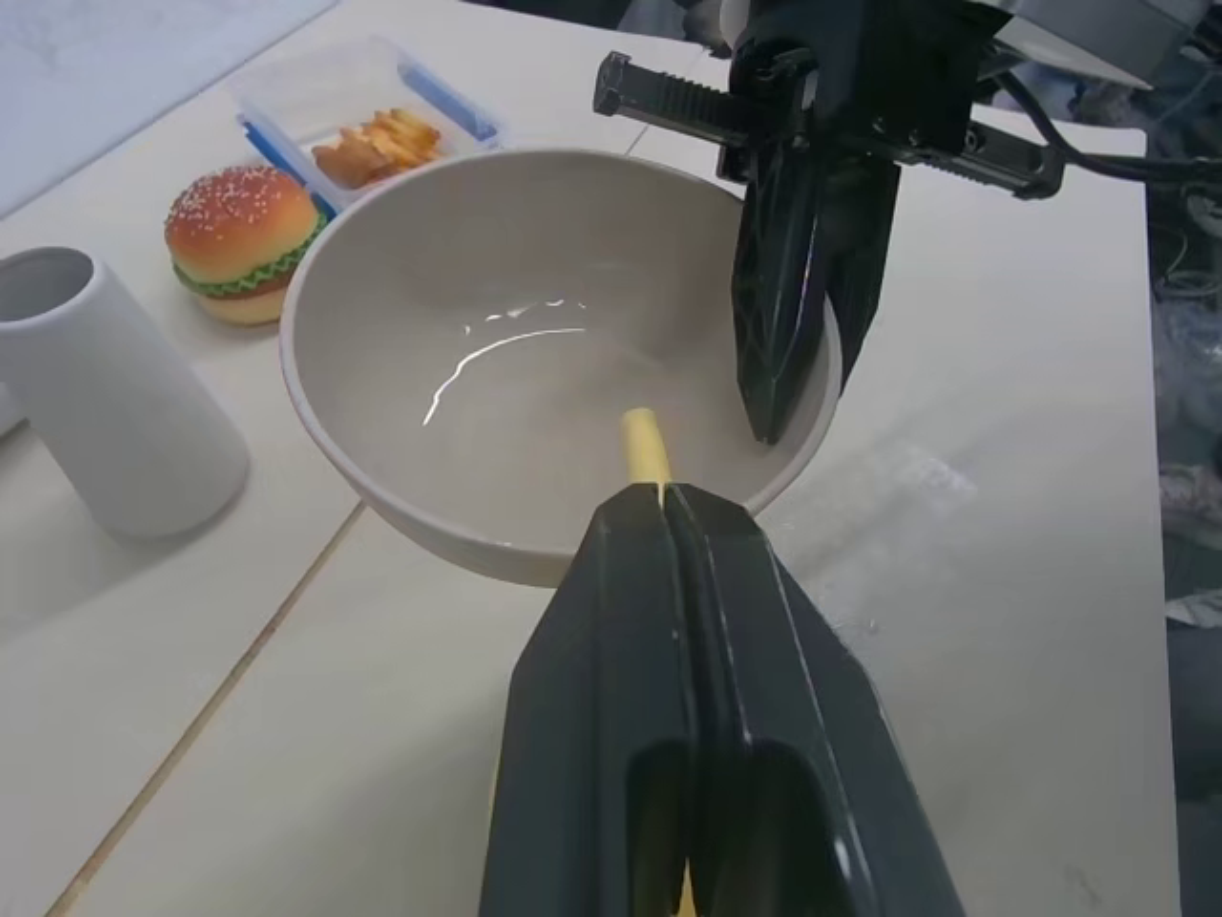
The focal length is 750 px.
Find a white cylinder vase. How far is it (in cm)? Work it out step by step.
Position in the image: (96, 392)
Opposite edges: (12, 257), (200, 524)
Size in the image = sqrt((200 - 12)^2 + (524 - 257)^2) = 327 px
Real size: about 12.8 cm
Depth = focal length * real size / size in the image = 750 * 12.8 / 327 = 29.4 cm
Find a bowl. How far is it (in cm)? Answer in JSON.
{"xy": [556, 352], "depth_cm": 21.0}
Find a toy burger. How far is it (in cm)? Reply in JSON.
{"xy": [239, 239], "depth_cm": 38.5}
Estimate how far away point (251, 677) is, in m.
0.303
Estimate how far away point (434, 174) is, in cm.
18.1
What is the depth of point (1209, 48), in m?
0.140
